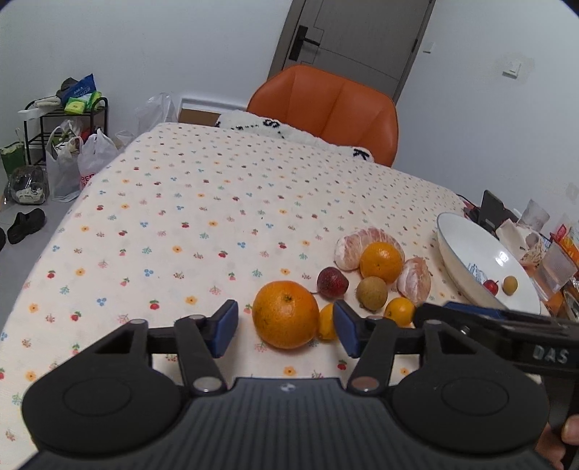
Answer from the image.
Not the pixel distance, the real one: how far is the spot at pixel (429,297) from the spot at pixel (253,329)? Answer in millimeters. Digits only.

182

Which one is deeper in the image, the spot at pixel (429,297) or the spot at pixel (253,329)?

spot at pixel (429,297)

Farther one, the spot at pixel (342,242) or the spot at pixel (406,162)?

spot at pixel (406,162)

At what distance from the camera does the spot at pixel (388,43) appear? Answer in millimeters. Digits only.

1289

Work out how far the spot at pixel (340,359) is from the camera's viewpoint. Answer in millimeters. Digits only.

166

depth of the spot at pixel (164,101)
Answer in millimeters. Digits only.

1196

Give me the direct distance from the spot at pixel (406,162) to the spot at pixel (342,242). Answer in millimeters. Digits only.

1487

